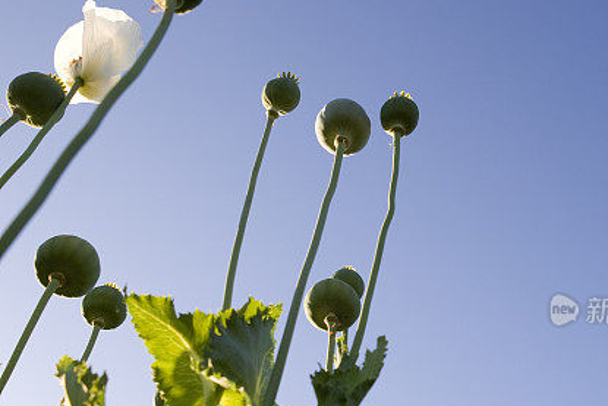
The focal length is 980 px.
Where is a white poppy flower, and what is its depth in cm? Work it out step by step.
Location: (97, 50)
Opposite edges: (72, 100), (122, 12)
Size in the image = √((122 - 72)² + (100 - 12)²) = 101 px
Actual size ≈ 7.6 cm
Distance from the camera = focal length × actual size / size in the image = 980 × 7.6 / 101 = 73.7 cm
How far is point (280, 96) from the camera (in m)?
0.79
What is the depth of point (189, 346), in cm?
54.3
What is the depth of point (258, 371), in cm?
52.7
